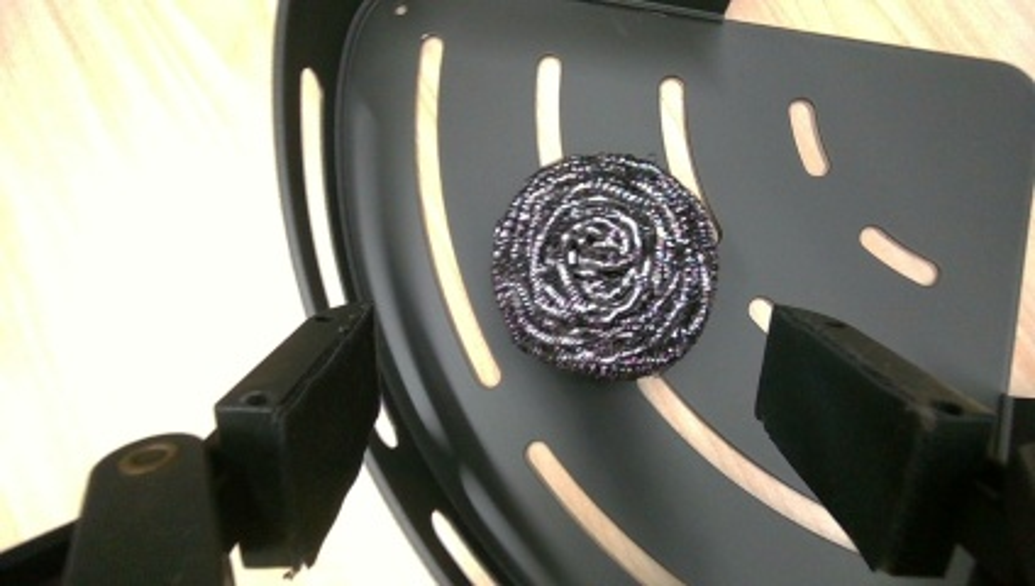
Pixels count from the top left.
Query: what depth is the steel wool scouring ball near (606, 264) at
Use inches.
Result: About 5.1 inches
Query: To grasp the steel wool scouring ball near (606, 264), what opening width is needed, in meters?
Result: About 0.056 meters
